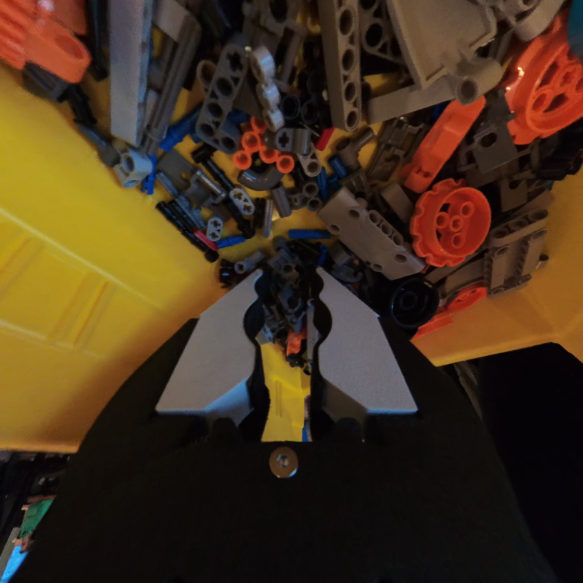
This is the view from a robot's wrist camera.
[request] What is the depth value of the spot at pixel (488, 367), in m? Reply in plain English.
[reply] In camera coordinates, the spot at pixel (488, 367) has a depth of 0.349 metres.
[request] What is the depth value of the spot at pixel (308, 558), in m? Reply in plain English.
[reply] In camera coordinates, the spot at pixel (308, 558) has a depth of 0.039 metres.
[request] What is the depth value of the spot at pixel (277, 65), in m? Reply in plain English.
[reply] In camera coordinates, the spot at pixel (277, 65) has a depth of 0.079 metres.
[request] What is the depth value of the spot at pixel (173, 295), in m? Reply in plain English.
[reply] In camera coordinates, the spot at pixel (173, 295) has a depth of 0.116 metres.
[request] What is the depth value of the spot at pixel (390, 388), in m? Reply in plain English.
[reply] In camera coordinates, the spot at pixel (390, 388) has a depth of 0.069 metres.
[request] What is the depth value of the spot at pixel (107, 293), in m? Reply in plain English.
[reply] In camera coordinates, the spot at pixel (107, 293) has a depth of 0.089 metres.
